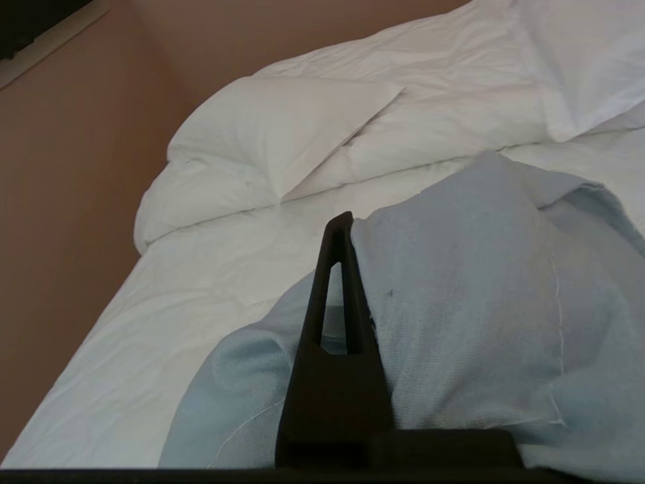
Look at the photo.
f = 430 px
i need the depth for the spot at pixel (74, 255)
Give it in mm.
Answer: about 2032 millimeters
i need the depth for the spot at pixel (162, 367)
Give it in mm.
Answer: about 982 millimeters
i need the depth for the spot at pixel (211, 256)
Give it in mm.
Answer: about 1207 millimeters
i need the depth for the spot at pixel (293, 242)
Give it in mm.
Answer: about 1098 millimeters
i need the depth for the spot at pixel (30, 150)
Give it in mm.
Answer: about 1896 millimeters
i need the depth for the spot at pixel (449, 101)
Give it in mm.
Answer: about 1037 millimeters
